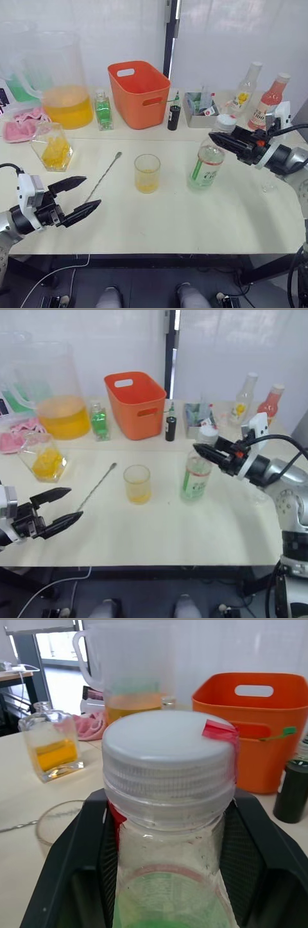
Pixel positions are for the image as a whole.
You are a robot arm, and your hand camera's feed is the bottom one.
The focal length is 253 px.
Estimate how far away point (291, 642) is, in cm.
68.4
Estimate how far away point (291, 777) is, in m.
0.316
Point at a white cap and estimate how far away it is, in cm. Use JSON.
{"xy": [165, 751], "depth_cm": 5.8}
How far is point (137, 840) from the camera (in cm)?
6.9
